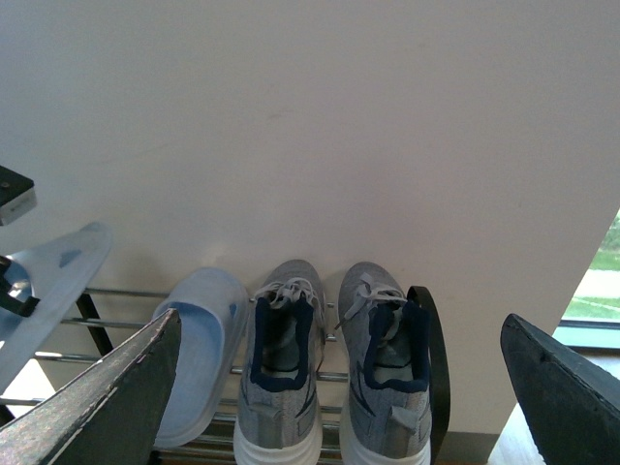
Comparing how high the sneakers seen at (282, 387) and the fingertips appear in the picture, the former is lower.
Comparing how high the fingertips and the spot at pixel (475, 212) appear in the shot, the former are lower.
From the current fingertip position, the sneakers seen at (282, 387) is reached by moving 0.03 meters left, 0.20 meters down and 0.14 meters forward.
